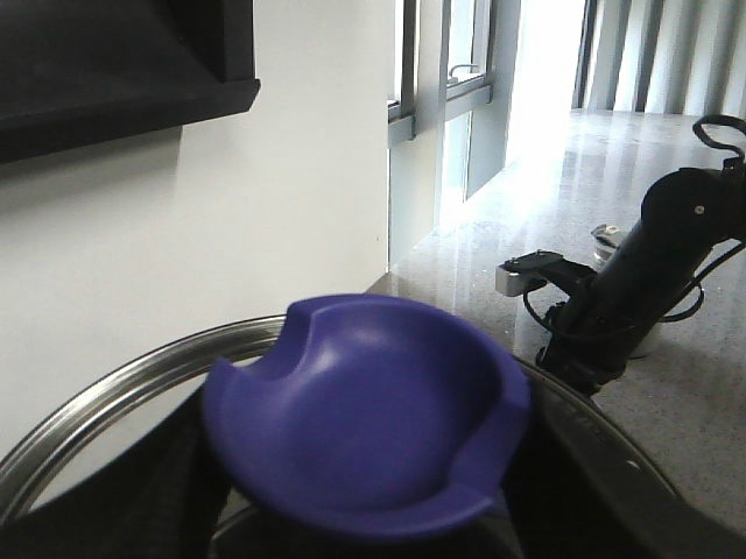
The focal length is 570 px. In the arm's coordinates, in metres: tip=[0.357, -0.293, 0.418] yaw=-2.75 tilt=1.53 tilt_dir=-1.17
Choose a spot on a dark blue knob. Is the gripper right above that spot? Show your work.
Dark blue knob: at (366, 417)
Where the gripper would land: (371, 419)
Gap right in the picture ≈ -0.001 m
Gap up in the picture ≈ -0.009 m
Picture right, in the arm's axes = (cos(yaw), sin(yaw)) = (cos(-2.75), sin(-2.75)) = (-0.924, -0.382)
Picture up, in the arm's axes = (-sin(yaw), cos(yaw)) = (0.382, -0.924)
Move = gap right × picture right + gap up × picture up = -0.001 × (-0.924, -0.382) + (-0.009) × (0.382, -0.924) = (-0.003, 0.009) m
Goal = tip + move = (0.357, -0.293) + (-0.003, 0.009) = (0.354, -0.284) m
Distance to move = √((-0.003)² + 0.009²) = 0.009 m
Lined up (within 0.02 m)? 0.009 < 0.02, so yes
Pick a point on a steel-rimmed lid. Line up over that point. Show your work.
Steel-rimmed lid: at (110, 395)
Where the gripper would land: (371, 419)
Gap right in the picture ≈ -0.076 m
Gap up in the picture ≈ 0.046 m
Picture right, in the arm's axes = (cos(yaw), sin(yaw)) = (cos(-2.75), sin(-2.75)) = (-0.924, -0.382)
Picture up, in the arm's axes = (-sin(yaw), cos(yaw)) = (0.382, -0.924)
Move = gap right × picture right + gap up × picture up = -0.076 × (-0.924, -0.382) + 0.046 × (0.382, -0.924) = (0.088, -0.013) m
Goal = tip + move = (0.357, -0.293) + (0.088, -0.013) = (0.445, -0.306) m
Distance to move = √(0.088² + (-0.013)²) = 0.089 m
Lined up already (within 0.02 m)? 0.089 ≥ 0.02, so no
